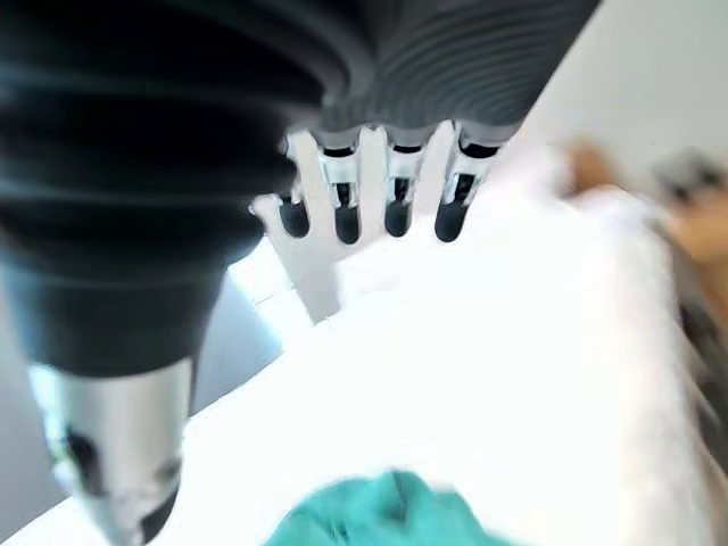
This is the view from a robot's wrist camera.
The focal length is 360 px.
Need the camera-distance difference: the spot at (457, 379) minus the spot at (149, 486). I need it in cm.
approx. 39 cm
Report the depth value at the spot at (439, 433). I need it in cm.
approx. 40 cm
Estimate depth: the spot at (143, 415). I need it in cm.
approx. 6 cm
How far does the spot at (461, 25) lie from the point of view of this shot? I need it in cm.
approx. 7 cm
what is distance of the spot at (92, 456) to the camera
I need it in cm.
approx. 6 cm
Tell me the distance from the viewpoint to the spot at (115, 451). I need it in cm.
approx. 6 cm
